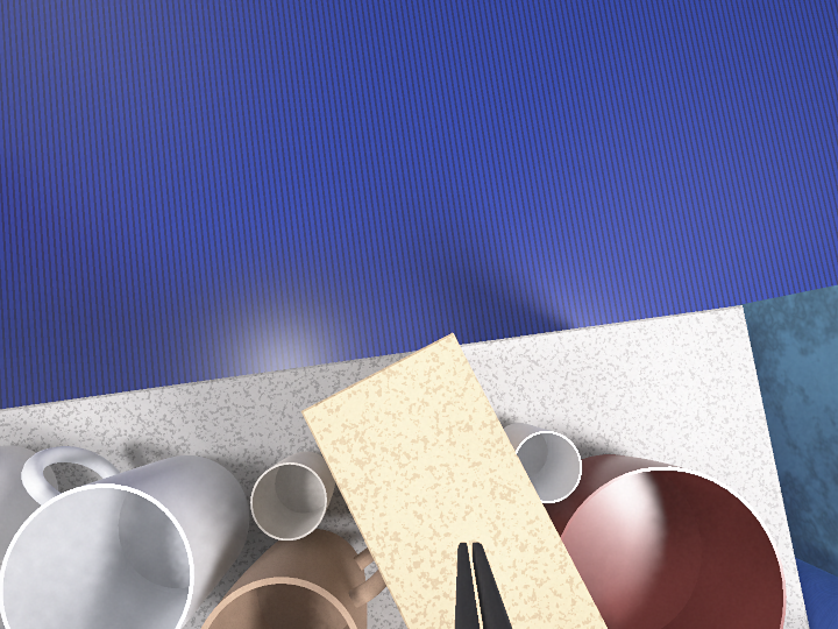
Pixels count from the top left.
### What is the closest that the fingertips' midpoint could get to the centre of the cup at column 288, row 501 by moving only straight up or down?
0.093 meters

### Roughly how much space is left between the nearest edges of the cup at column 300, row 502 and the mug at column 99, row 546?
0.019 meters

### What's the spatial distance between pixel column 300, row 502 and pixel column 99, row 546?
0.134 meters

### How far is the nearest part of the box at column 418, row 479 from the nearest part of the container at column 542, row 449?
0.010 meters

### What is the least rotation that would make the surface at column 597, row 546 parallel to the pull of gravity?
90 deg

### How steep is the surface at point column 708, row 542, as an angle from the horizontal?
85 deg

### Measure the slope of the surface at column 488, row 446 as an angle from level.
0 deg

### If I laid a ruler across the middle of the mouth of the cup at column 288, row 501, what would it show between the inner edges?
0.045 meters

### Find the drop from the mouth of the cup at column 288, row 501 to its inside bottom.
0.056 meters

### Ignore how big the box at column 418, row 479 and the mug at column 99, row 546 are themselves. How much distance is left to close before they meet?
0.100 meters

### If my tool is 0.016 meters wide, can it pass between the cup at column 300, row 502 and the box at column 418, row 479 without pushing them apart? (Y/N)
Y

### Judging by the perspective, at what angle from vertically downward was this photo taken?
7 deg

